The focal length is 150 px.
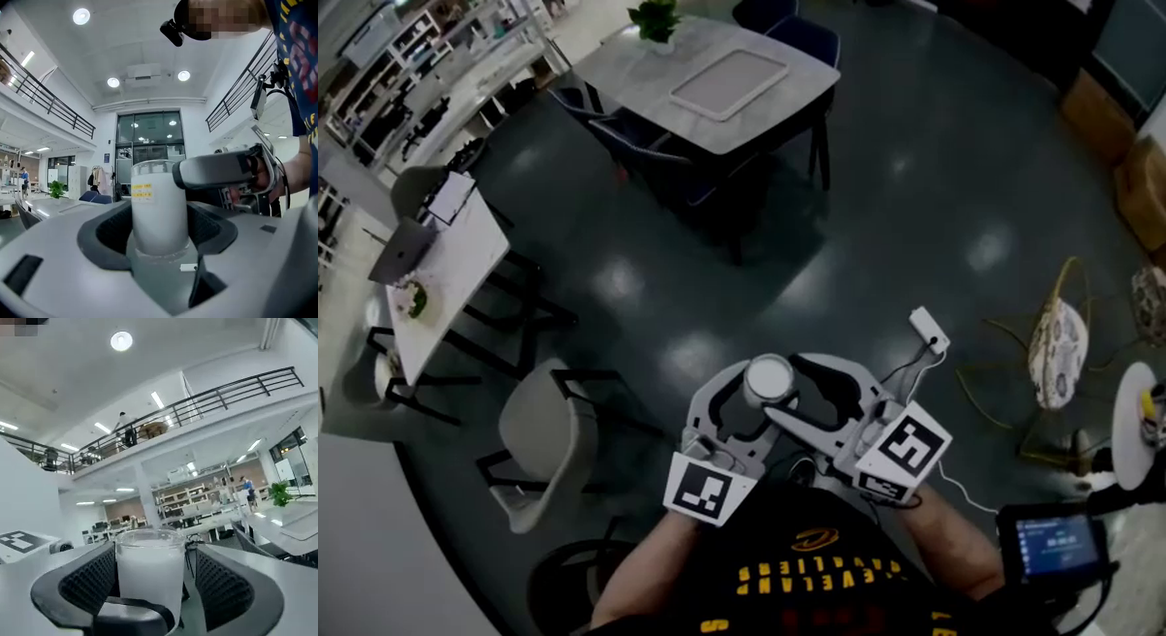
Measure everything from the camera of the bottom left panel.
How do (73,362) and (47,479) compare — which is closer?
(47,479)

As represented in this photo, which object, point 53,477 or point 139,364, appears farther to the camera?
point 139,364

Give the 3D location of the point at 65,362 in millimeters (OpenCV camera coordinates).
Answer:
(-2647, -3287, 3050)

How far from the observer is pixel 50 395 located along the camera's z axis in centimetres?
378.9

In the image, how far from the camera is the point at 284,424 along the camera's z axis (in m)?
4.262

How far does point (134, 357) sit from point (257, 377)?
138.72 inches

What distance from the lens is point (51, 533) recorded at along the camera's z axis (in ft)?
6.006

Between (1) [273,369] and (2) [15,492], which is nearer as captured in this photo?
(2) [15,492]

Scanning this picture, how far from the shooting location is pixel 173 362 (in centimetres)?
375.6

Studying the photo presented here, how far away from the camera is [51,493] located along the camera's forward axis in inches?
83.10

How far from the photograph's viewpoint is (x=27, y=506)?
157.8 centimetres

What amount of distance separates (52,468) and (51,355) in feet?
11.166

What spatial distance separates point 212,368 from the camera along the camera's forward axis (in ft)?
12.050

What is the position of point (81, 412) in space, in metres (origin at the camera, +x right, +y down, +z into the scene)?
(-2.848, -2.392, 4.747)

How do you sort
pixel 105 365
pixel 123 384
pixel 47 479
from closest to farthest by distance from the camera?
pixel 47 479, pixel 105 365, pixel 123 384

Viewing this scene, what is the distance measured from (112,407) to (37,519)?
5.395 m

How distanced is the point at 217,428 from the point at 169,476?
5.190 ft

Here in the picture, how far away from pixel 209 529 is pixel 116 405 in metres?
5.744

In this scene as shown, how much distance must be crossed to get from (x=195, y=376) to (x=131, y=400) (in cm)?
290.8

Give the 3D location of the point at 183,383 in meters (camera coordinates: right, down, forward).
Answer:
(1.034, -3.794, 5.300)

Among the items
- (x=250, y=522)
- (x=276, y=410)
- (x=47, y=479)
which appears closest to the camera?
(x=250, y=522)

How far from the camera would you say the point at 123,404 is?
5702 millimetres

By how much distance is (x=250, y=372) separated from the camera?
3.306 m
